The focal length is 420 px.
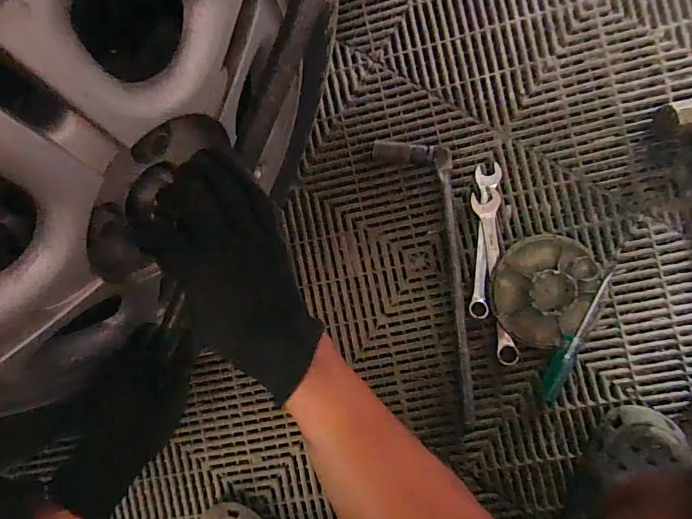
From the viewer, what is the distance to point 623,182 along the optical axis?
0.56m

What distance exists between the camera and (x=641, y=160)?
0.55m

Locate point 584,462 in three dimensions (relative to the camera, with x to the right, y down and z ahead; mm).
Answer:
(292, 249, 529)

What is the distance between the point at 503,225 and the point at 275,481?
18.29 inches

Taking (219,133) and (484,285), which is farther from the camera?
(484,285)

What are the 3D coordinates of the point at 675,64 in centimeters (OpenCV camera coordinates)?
(40.7, -24.2, 53.8)

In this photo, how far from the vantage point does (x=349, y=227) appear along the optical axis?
583 mm

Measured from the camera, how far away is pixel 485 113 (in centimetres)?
56.9

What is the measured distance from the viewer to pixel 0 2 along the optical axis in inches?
6.44

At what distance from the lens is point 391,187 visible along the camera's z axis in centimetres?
57.7

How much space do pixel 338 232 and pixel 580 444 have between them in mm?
408

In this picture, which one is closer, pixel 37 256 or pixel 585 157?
pixel 37 256

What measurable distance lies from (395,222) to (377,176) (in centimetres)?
6.8

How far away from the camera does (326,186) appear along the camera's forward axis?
58.7 cm

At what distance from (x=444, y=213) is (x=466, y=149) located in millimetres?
94

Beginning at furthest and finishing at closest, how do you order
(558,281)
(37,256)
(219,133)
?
(558,281) > (219,133) > (37,256)

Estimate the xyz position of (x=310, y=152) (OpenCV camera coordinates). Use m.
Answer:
(-0.050, -0.151, 0.588)

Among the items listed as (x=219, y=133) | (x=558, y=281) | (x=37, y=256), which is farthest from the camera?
(x=558, y=281)

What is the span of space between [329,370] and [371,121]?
0.40 metres

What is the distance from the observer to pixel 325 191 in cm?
58.7

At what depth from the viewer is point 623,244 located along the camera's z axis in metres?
0.55

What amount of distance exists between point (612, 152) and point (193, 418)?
67.1 cm
